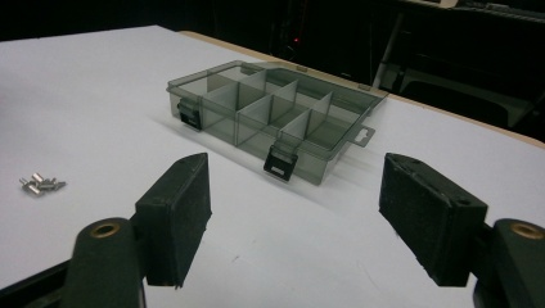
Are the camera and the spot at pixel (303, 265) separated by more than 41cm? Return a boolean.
false
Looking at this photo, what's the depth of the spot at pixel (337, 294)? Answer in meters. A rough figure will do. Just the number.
0.18
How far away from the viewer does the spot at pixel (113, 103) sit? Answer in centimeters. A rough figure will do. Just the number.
33
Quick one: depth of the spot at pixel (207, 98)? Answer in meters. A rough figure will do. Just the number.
0.29
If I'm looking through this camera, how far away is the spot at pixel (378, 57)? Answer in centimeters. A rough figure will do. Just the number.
154
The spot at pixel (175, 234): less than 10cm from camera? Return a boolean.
true
